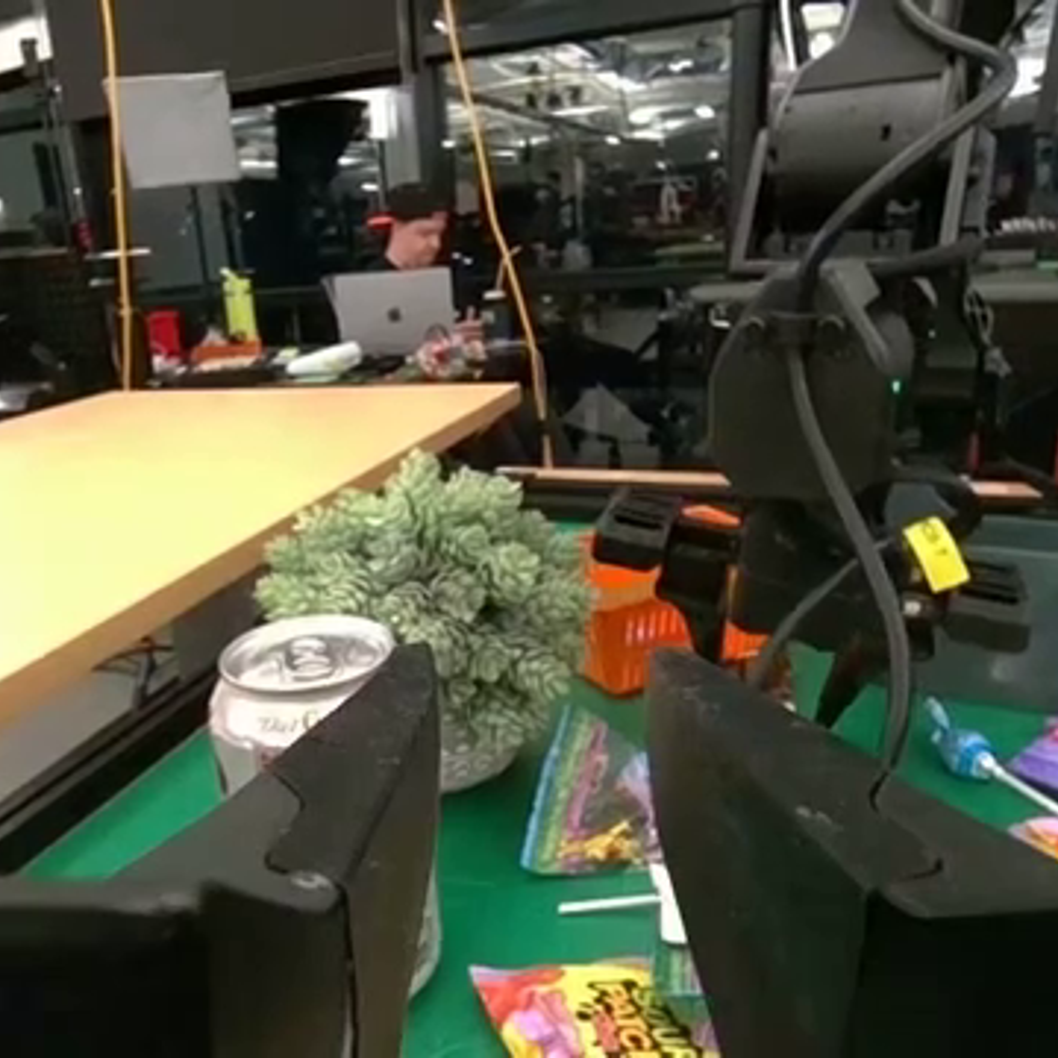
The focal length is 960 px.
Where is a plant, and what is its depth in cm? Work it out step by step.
Location: (424, 556)
Endpoints: (317, 506), (580, 662)
Size in pixels = sqrt((580 - 317)^2 + (662 - 506)^2) = 306 px
Real size: about 13.2 cm
Distance = focal length * real size / size in pixels = 960 * 13.2 / 306 = 41.4 cm
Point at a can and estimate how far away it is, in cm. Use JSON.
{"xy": [298, 662], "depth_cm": 29.4}
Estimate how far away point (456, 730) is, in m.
0.387
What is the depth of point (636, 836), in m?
0.379
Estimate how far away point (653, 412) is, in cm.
347.8
